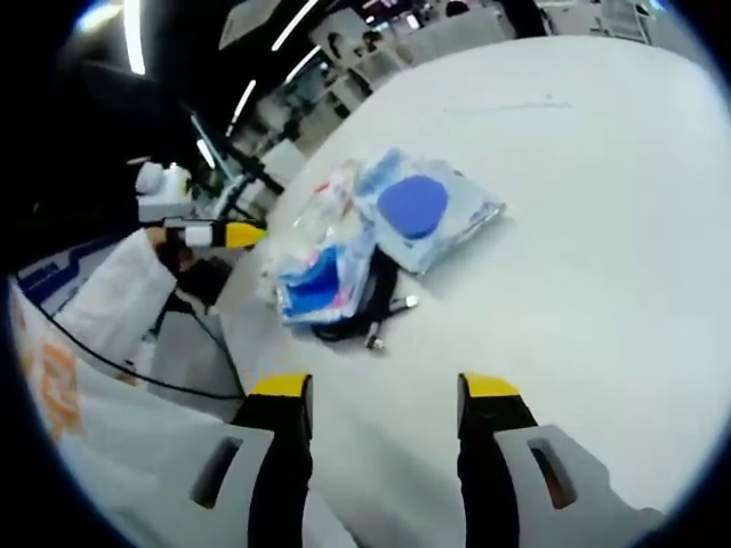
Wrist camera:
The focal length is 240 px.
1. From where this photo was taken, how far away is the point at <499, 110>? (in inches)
11.1
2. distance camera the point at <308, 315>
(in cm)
24.3
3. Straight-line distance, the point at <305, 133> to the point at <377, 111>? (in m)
3.926
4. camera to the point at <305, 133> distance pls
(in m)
3.747
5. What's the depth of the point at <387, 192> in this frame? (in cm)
30.6
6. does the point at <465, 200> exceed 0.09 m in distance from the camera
yes
